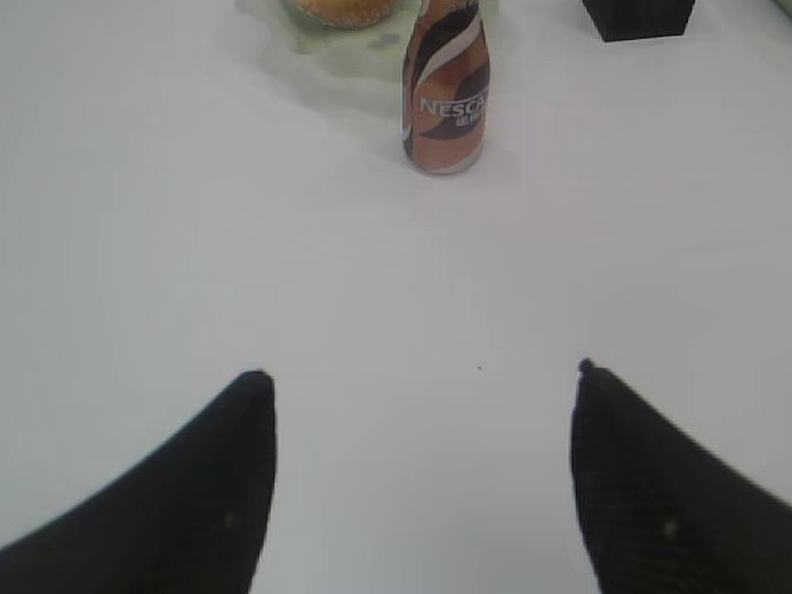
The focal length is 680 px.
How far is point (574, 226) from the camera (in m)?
0.455
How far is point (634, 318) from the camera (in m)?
0.410
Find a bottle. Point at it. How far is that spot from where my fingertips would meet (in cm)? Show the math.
Where the fingertips would meet: pixel (424, 416), depth ≈ 12.0 cm
Bottle: pixel (447, 75), depth ≈ 41.8 cm
Ahead = object depth − fingertip depth = 41.8 − 12.0 = 29.8 cm
Right of the fingertips ≈ 2.0 cm
Down from the fingertips ≈ -13.1 cm
Total distance = √(ahead² + right² + down²) = √(29.8² + 2.0² + (-13.1)²) = 32.6 cm
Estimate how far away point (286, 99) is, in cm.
53.6
